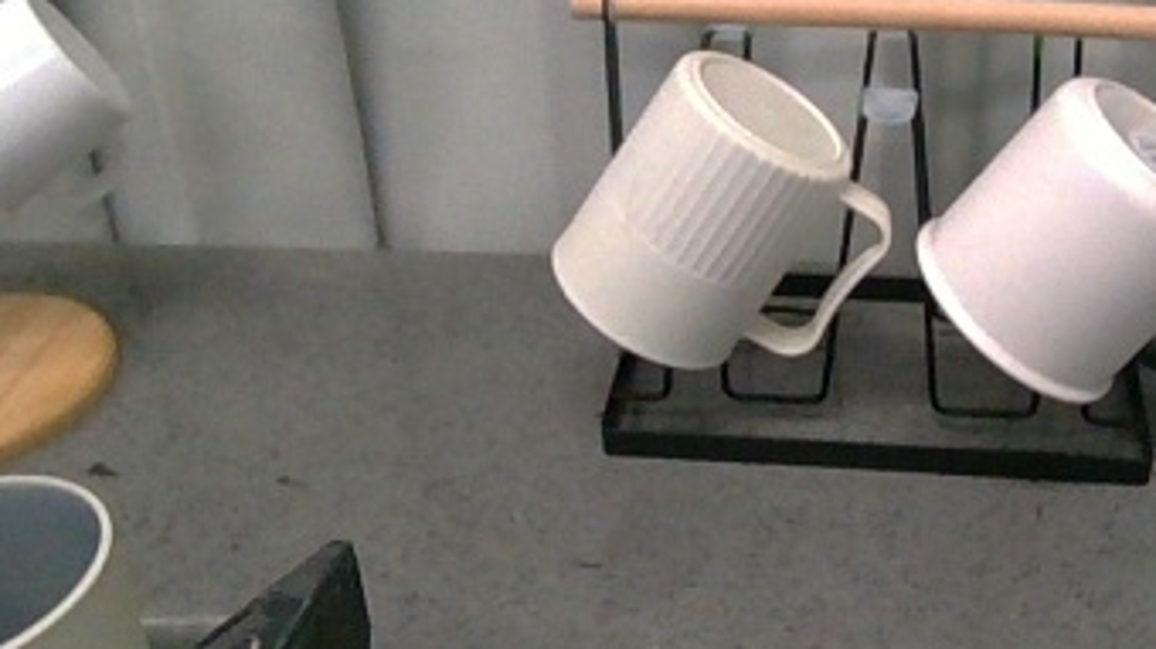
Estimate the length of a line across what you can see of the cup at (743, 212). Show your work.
Real span ≈ 11.9 cm
Edges: (646, 359), (814, 107)
Span in the image = √((814 - 646)² + (359 - 107)²) = 303 px
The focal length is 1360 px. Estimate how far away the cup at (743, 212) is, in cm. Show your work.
Depth = focal length · real span / span in the image = 1360 · 11.9 / 303 = 53.4 cm
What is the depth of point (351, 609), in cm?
9.7
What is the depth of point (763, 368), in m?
0.610
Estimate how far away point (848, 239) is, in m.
0.582
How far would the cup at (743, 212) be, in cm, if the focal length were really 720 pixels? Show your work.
Depth = focal length · real span / span in the image = 720 · 11.9 / 303 = 28.3 cm
